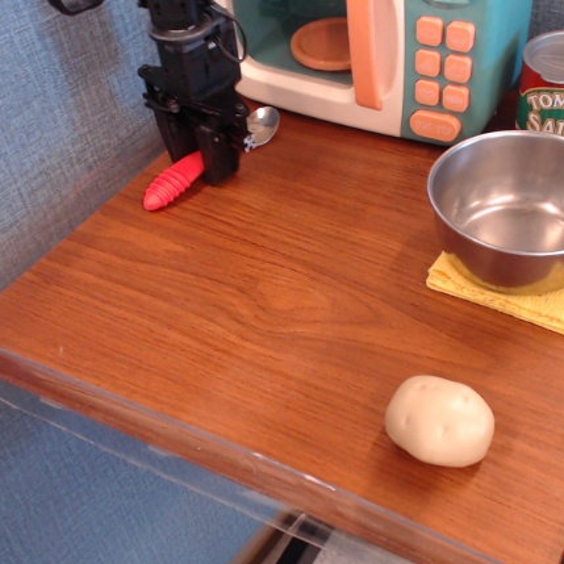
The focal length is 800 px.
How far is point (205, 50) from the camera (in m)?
0.516
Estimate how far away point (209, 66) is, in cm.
52.4
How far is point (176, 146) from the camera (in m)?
0.573
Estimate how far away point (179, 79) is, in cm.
52.1
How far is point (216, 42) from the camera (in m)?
0.520
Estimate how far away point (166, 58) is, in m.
0.518
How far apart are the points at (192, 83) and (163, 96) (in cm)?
4.7
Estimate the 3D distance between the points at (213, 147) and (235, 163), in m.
0.035
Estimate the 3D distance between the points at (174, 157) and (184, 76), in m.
0.076
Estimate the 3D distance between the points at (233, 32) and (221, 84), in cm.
3.5
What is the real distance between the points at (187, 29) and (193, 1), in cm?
1.8
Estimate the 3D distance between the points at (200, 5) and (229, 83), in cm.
5.6
